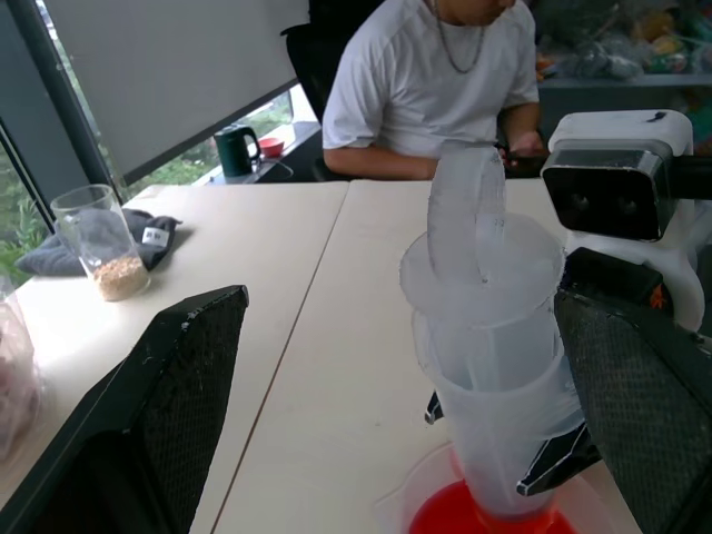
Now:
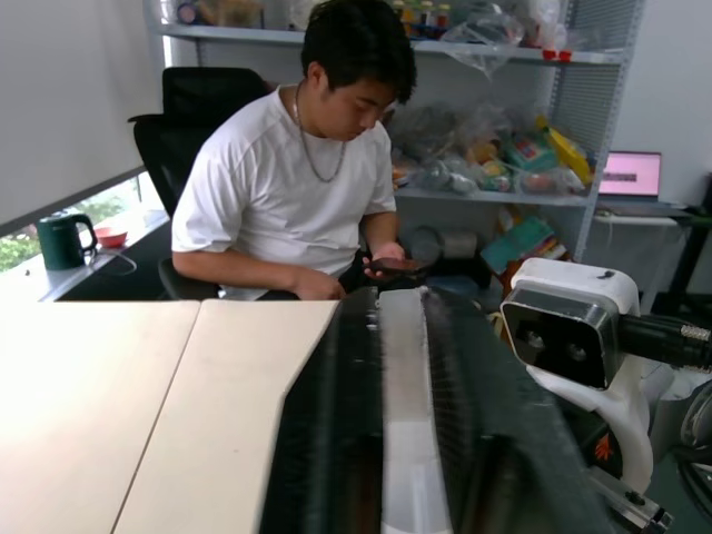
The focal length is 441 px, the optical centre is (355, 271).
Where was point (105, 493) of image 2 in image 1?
[288, 299]
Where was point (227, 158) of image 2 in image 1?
[368, 56]
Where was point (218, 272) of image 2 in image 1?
[363, 166]
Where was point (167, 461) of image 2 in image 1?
[329, 284]
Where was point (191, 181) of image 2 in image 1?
[337, 82]
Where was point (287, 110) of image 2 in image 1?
[424, 1]
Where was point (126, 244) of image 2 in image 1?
[283, 153]
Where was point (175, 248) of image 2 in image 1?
[325, 146]
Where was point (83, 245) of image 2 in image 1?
[250, 155]
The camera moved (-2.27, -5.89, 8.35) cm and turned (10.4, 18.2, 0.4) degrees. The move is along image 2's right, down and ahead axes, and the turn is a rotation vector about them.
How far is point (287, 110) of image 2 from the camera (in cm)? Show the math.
In image 1: (424, 1)
Lens distortion: small
Corrected for the turn = (424, 1) rotated by (-10.4, -18.2, -0.4) degrees = (281, 101)
Shift in y = 101 - 110 = -9 px, too small to triangulate
Depth by eye ≈ 87.2 cm
